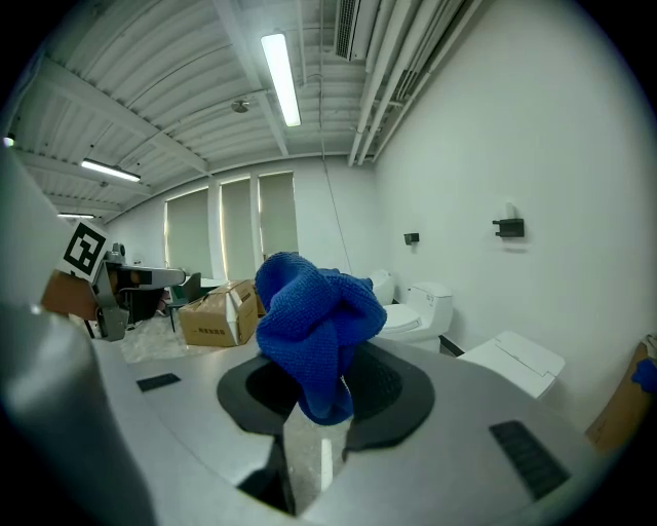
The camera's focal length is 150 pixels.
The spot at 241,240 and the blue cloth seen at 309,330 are 124 in apart.
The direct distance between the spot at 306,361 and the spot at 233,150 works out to 128 in.
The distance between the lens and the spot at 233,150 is 83 in.
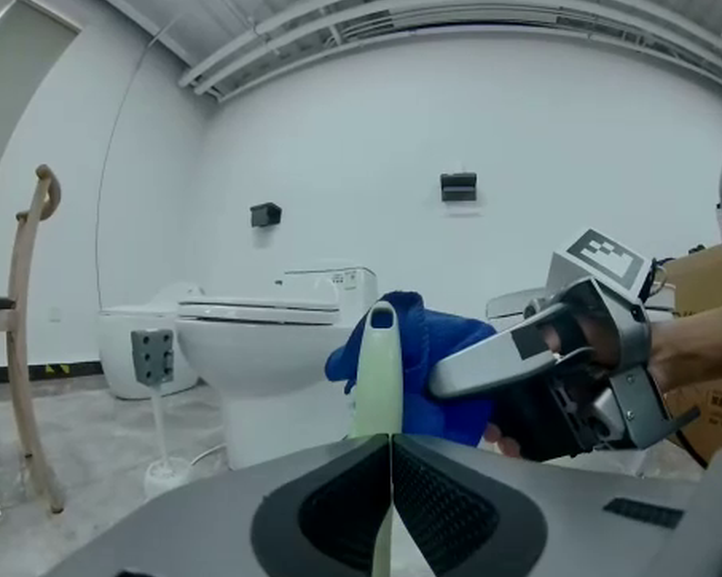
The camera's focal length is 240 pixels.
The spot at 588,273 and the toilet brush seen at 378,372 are 6 in apart.
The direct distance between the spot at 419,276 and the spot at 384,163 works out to 26 in.
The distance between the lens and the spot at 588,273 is 5 in.
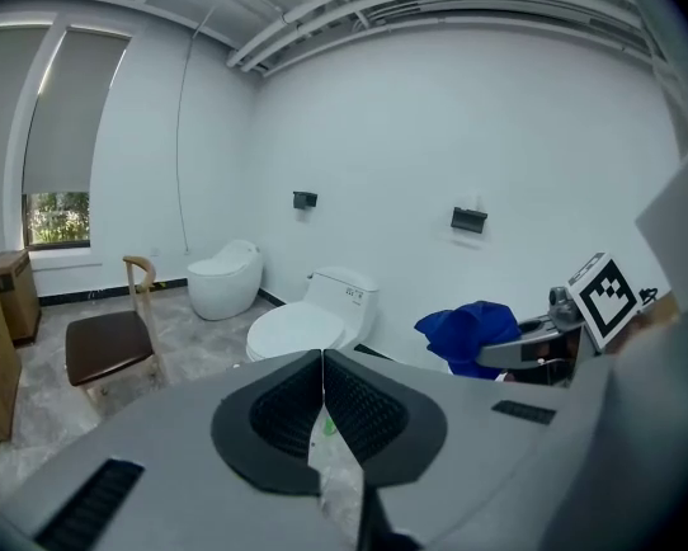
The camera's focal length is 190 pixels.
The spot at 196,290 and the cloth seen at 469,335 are 60 in apart.
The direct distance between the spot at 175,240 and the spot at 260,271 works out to 37 in.
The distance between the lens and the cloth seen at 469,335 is 8 in.
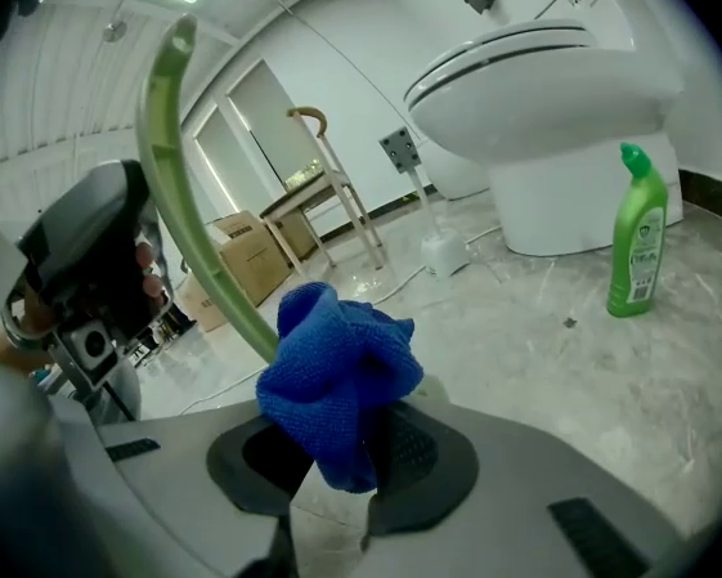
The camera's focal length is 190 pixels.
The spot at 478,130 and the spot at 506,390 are 16 in apart.
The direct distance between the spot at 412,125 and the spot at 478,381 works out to 81 in.
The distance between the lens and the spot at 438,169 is 42 in.
